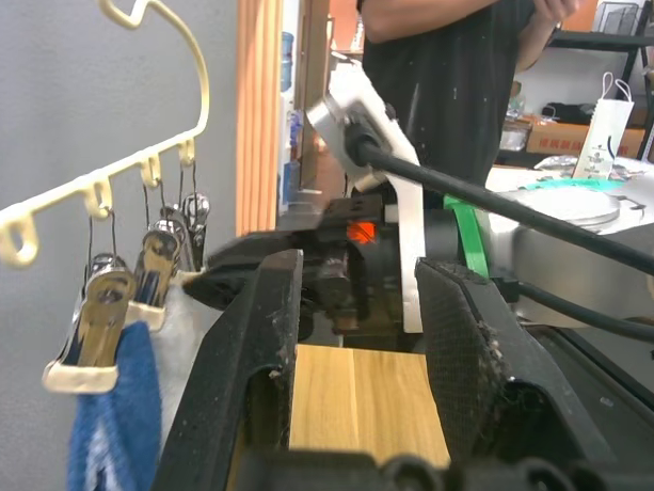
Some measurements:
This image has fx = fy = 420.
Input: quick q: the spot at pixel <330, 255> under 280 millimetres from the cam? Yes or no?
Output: Yes.
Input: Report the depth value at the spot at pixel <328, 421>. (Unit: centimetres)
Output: Approx. 46.6 centimetres.
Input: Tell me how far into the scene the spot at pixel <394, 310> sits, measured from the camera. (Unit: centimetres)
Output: Approx. 17.1 centimetres.
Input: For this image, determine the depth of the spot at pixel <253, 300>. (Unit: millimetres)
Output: Approx. 76 millimetres.
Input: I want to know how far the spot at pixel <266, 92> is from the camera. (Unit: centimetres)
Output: Approx. 50.8 centimetres.
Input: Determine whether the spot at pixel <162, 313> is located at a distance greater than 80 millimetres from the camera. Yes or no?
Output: Yes.
